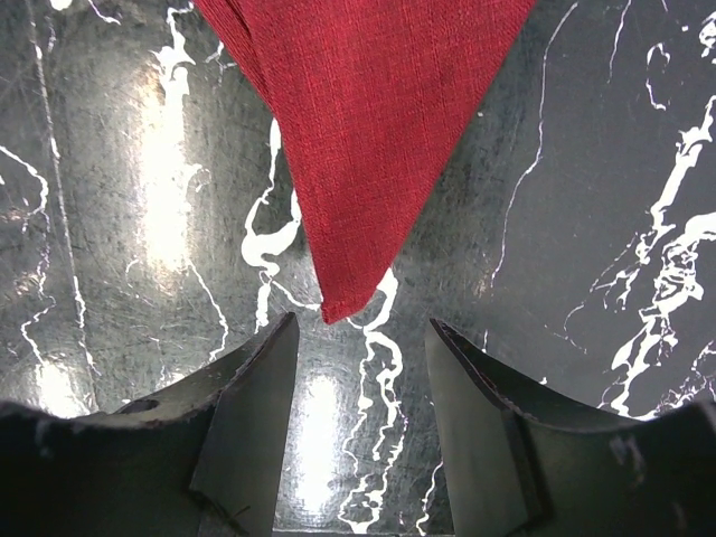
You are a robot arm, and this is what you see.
depth of the spot at (111, 361)
[A] 0.13m
[B] 0.29m
[C] 0.20m
[D] 0.09m
[C] 0.20m
depth of the spot at (533, 57)
[A] 0.15m
[B] 0.22m
[A] 0.15m
depth of the spot at (179, 457)
[A] 0.06m
[B] 0.03m
[C] 0.01m
[D] 0.13m
[A] 0.06m
depth of the spot at (301, 450)
[A] 0.23m
[B] 0.12m
[A] 0.23m
depth of the spot at (217, 453)
[A] 0.28m
[B] 0.12m
[C] 0.18m
[D] 0.08m
[D] 0.08m
depth of the spot at (65, 318)
[A] 0.09m
[B] 0.38m
[C] 0.77m
[D] 0.18m
[D] 0.18m
Quick one: depth of the spot at (431, 458)?
[A] 0.68m
[B] 0.23m
[C] 0.40m
[D] 0.14m
[B] 0.23m
what's the real distance the spot at (111, 361) to the spot at (217, 453)
[A] 1.54m
[B] 0.15m
[C] 0.32m
[D] 0.71m
[B] 0.15m
